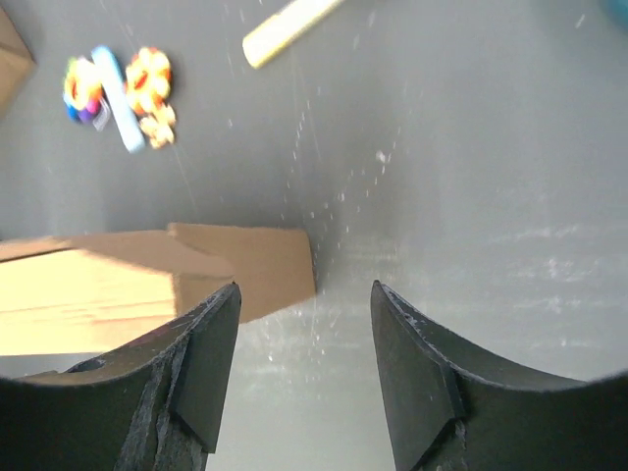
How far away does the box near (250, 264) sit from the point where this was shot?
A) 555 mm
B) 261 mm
B) 261 mm
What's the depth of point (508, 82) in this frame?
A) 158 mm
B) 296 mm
B) 296 mm
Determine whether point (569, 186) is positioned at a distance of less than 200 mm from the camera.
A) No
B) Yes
A) No
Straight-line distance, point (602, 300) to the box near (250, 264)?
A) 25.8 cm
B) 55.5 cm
A) 25.8 cm
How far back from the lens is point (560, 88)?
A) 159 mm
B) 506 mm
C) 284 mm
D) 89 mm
C) 284 mm
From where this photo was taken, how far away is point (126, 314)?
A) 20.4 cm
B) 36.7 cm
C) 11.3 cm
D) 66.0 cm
A) 20.4 cm
